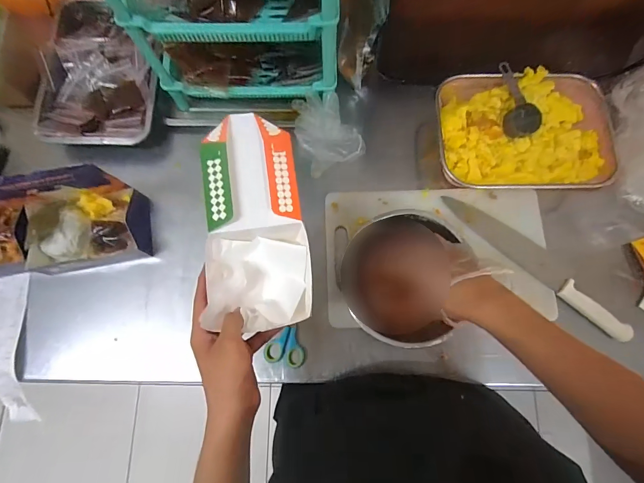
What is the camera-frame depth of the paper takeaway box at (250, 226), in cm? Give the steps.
Edge pixels: (250, 113), (248, 338)
Real size across the line of sight ~ 26.4 cm
Apparent size = sqrt((250 - 248)**2 + (338 - 113)**2) = 225 px
Focal length ~ 360 px
Distance = focal length * real size / apparent size = 360 * 26.4 / 225 = 42.2 cm
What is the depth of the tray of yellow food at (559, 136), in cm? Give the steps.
Edge pixels: (438, 127), (611, 127)
Real size across the line of sight ~ 29.8 cm
Apparent size = 611 - 438 = 173 px
Distance = focal length * real size / apparent size = 360 * 29.8 / 173 = 62.0 cm
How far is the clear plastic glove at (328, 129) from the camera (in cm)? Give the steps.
Edge pixels: (309, 94), (339, 162)
Real size across the line of sight ~ 12.6 cm
Apparent size = sqrt((339 - 309)**2 + (162 - 94)**2) = 74 px
Distance = focal length * real size / apparent size = 360 * 12.6 / 74 = 61.3 cm
